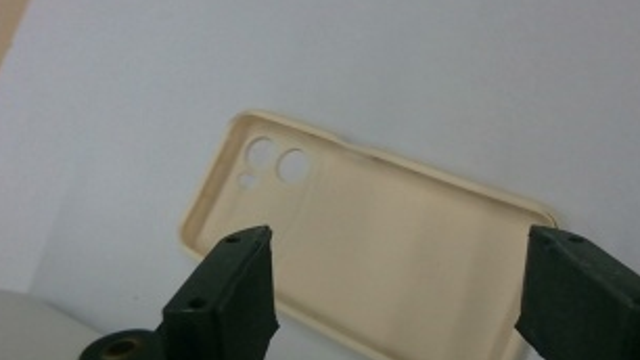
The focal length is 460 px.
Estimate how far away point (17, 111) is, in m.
0.318
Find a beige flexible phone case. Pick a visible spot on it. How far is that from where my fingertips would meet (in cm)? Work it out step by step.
Where the fingertips would meet: at (400, 256), depth ≈ 11.4 cm
Beige flexible phone case: at (400, 241), depth ≈ 19.8 cm
Ahead = object depth - fingertip depth = 19.8 - 11.4 = 8.4 cm
Right of the fingertips ≈ 0.7 cm
Down from the fingertips ≈ -0.1 cm
Straight-line distance = sqrt(ahead^2 + right^2 + down^2) = sqrt(8.4^2 + 0.7^2 + (-0.1)^2) = 8.4 cm
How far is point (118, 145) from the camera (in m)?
0.274
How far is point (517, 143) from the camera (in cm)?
19.2
